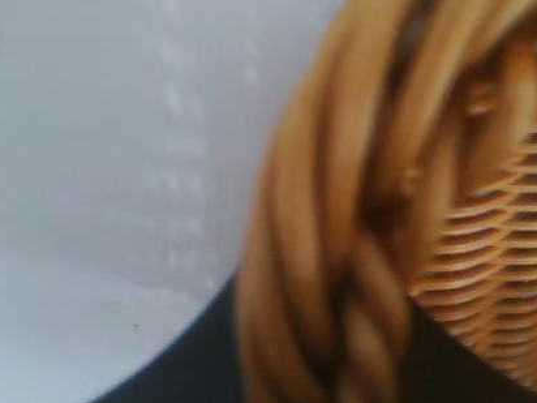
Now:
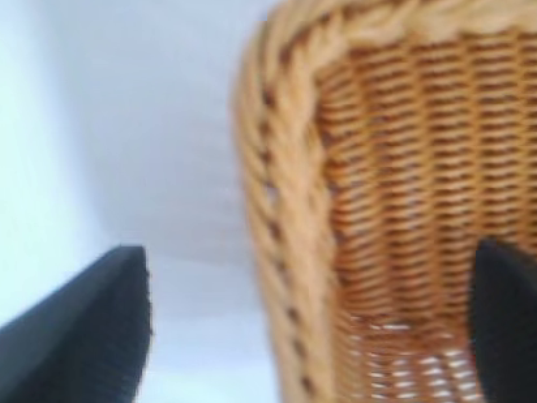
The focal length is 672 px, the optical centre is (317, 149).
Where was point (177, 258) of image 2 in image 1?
[72, 268]
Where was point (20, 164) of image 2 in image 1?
out of view
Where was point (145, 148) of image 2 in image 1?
[19, 85]
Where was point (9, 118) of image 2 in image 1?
out of view
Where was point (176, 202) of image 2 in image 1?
[75, 181]
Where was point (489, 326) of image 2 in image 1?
on the gripper
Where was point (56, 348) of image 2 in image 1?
on the gripper
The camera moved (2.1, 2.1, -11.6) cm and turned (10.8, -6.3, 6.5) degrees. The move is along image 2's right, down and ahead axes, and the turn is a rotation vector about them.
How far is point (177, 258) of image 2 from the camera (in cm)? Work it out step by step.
Match in image 1: (72, 268)
Lens distortion: small
Corrected for the turn = (72, 268) rotated by (-10.8, 6.3, -6.5) degrees = (164, 422)
Shift in y = 422 - 258 = 164 px
Pixels from centre = 422 - 149 = 273 px
Depth = (focal length × move down - pixels from centre × move ahead) / shift = (672 × 2.1 - 273 × (-11.6)) / 164 = (1411.2 - (-3166.8)) / 164 = 4578 / 164 = 27.9 cm
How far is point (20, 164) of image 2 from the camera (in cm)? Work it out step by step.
Match in image 1: out of view, so can't triangulate
Estimated depth ≈ 25.8 cm
